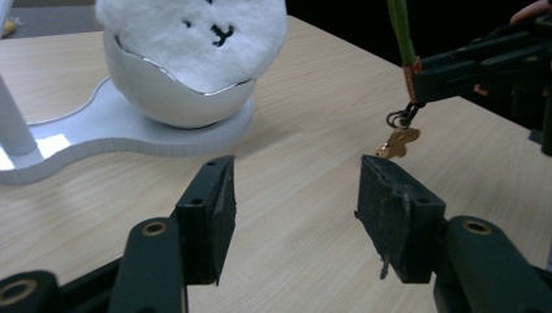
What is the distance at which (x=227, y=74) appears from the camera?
0.776 feet

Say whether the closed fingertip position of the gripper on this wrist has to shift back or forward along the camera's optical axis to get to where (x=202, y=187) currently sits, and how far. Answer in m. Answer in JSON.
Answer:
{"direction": "back", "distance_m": 0.032}

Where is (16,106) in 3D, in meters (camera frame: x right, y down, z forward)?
(-0.188, -0.036, 0.203)

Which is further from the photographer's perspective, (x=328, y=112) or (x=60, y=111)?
(x=328, y=112)

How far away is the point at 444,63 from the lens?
22.6cm

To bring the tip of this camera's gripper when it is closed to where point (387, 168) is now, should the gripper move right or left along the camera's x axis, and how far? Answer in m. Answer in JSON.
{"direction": "right", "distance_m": 0.026}

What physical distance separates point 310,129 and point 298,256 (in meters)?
0.167

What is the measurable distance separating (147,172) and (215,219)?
191 millimetres

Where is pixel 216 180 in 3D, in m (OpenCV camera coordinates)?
(-0.018, 0.007, 0.087)

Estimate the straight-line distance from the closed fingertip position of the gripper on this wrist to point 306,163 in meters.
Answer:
0.178

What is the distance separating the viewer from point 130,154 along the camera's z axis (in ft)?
0.836

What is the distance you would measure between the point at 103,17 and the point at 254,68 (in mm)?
115

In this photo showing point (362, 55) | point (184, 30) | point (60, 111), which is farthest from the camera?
point (362, 55)

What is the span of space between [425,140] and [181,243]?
0.370 m

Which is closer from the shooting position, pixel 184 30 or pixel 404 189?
pixel 404 189

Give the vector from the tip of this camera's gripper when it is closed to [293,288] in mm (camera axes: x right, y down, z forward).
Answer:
(2, 82, 77)

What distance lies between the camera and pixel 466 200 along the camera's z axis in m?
0.293

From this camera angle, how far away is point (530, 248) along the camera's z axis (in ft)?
0.848

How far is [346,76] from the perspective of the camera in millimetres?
476

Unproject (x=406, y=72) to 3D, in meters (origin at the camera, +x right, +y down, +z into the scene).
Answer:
(0.102, -0.066, 0.220)

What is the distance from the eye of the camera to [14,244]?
0.588 ft

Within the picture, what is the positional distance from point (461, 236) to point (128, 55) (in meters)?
0.226

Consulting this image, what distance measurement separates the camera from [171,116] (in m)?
0.236

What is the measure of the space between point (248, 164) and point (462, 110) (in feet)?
1.286

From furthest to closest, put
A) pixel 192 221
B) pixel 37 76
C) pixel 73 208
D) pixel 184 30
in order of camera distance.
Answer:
pixel 37 76, pixel 184 30, pixel 73 208, pixel 192 221

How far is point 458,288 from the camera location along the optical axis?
64 mm

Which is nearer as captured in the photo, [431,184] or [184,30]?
[184,30]
